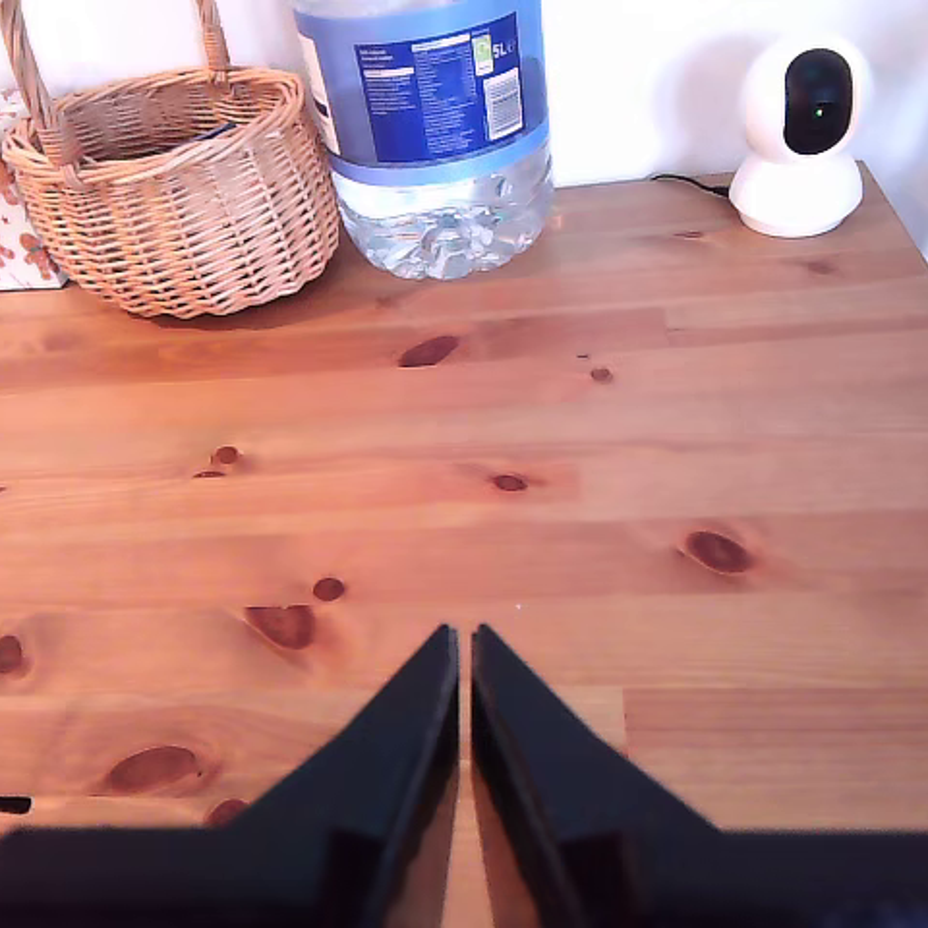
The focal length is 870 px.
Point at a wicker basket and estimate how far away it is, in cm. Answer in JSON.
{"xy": [169, 221], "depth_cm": 55.9}
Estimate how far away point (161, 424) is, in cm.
53.7
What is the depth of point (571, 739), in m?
0.095
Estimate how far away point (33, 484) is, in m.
0.509
